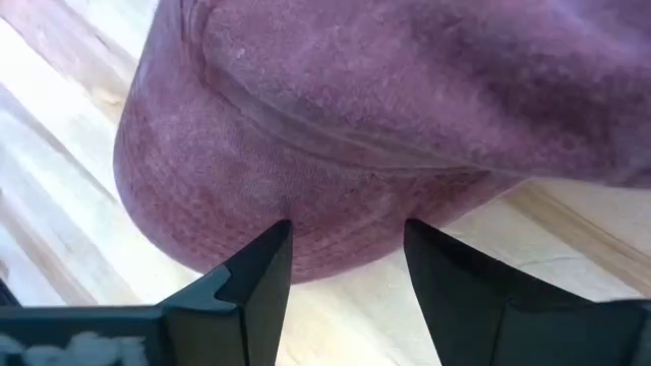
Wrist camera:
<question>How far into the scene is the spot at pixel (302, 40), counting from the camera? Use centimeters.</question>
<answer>12.7 centimetres</answer>
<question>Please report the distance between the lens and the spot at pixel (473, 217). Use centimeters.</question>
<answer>11.4 centimetres</answer>
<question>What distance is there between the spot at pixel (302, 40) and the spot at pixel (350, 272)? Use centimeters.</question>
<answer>9.6 centimetres</answer>
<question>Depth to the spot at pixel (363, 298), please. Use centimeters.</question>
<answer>13.9 centimetres</answer>
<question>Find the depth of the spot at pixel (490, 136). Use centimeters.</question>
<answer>10.3 centimetres</answer>
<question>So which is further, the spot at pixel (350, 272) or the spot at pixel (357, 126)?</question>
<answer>The spot at pixel (350, 272)</answer>
